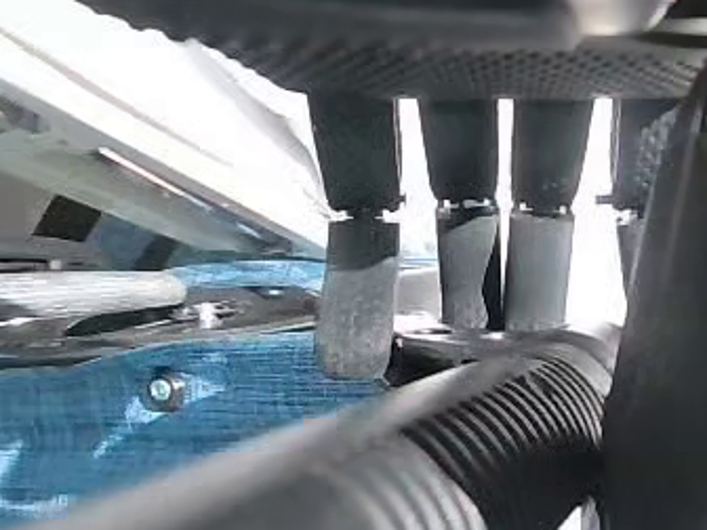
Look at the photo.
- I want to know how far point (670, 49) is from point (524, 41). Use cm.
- about 1.9 cm
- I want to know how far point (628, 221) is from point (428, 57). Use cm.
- about 6.4 cm
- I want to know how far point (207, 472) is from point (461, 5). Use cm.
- about 5.6 cm
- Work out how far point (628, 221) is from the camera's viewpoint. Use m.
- about 0.123 m
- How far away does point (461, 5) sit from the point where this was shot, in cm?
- about 6.4 cm
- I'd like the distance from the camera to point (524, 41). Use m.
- about 0.069 m
